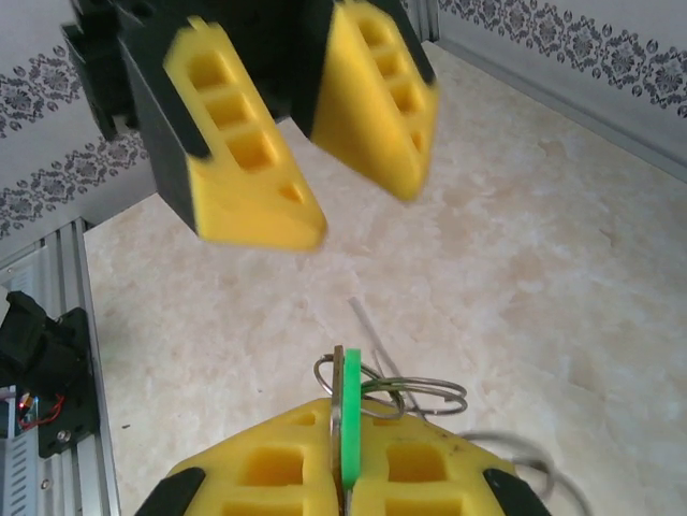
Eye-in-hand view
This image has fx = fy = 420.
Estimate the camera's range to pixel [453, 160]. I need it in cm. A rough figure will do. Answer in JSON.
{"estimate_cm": 59}

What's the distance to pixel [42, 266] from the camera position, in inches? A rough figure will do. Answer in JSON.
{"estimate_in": 27}

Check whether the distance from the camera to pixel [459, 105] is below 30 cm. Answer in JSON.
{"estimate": false}

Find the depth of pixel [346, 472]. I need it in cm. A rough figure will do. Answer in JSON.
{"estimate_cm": 6}

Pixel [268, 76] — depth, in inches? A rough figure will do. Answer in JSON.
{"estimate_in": 6}

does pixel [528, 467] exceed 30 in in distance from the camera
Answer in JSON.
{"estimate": false}

